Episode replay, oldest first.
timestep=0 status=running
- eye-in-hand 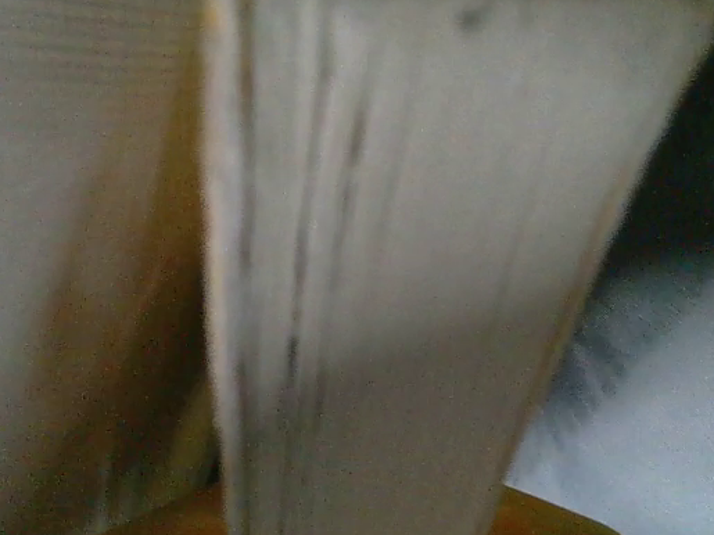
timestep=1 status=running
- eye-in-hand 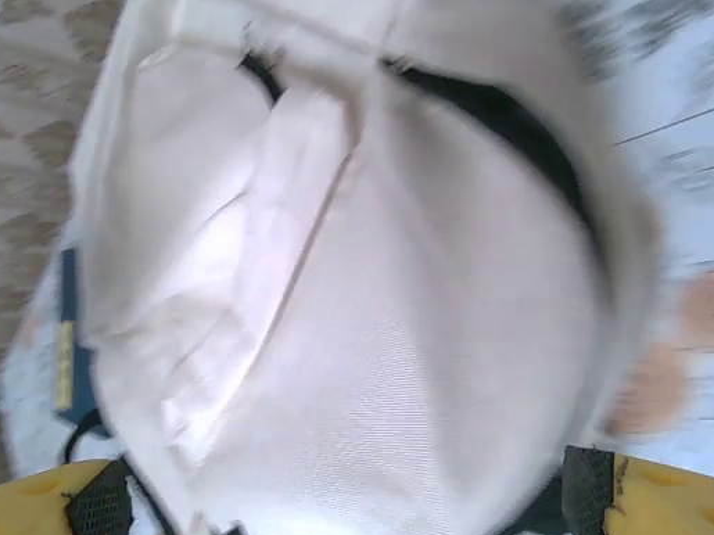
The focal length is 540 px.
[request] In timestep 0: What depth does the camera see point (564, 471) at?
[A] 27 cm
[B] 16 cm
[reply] B
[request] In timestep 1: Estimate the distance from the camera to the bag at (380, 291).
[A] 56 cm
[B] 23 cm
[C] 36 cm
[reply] B
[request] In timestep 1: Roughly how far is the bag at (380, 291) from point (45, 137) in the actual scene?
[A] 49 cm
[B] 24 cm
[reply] A
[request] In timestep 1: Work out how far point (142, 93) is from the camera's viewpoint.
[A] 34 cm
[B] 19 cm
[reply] A
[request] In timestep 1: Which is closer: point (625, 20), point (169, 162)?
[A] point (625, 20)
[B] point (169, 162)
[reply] A
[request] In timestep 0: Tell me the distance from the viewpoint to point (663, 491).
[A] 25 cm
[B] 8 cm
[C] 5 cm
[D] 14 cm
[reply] D
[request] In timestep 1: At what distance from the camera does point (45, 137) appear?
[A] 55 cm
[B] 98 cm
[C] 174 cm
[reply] A
